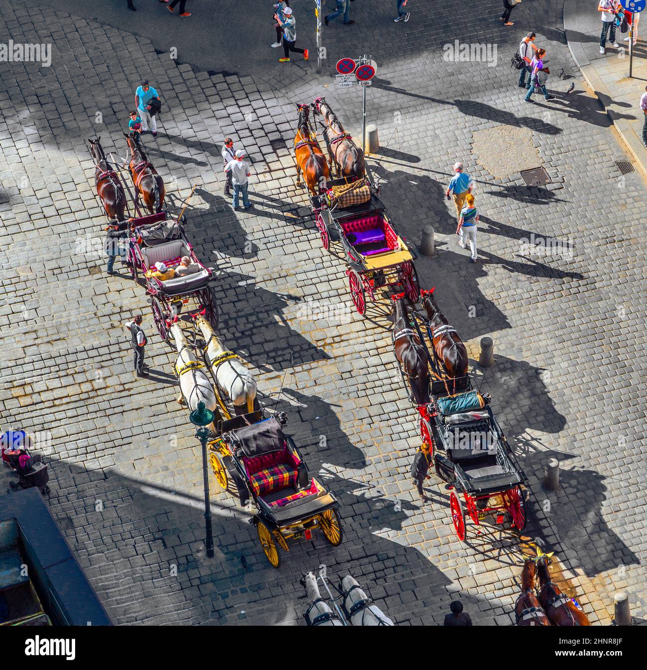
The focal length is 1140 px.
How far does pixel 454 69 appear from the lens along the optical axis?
33406mm

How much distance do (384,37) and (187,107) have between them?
258 inches

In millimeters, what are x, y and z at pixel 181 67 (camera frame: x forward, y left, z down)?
(32969, 4083, -7706)

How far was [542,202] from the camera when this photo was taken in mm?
30109

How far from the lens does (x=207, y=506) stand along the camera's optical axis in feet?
72.1

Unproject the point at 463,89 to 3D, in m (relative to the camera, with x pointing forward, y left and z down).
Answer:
(32.88, -4.03, -7.05)

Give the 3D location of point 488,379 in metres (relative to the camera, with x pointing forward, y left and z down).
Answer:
(26.17, -3.78, 1.01)

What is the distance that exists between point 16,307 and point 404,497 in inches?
415

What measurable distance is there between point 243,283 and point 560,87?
11658 mm

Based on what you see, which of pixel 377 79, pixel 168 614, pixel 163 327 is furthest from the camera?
pixel 377 79

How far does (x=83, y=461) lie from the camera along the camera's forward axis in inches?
965

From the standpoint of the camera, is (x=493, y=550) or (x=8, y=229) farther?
(x=8, y=229)

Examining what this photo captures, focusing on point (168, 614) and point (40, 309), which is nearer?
point (168, 614)

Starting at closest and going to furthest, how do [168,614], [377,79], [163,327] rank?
1. [168,614]
2. [163,327]
3. [377,79]

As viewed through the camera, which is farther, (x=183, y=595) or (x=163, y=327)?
(x=163, y=327)

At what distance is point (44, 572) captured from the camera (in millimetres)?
19359

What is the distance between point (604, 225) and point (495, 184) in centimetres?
308

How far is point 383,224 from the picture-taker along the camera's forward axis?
2802 centimetres

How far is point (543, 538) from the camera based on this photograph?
23.4 meters

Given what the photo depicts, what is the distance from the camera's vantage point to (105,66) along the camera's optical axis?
32844 millimetres

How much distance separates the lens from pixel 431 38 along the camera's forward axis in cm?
3425

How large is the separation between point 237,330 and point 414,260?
4.93m

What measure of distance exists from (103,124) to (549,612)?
1831 centimetres
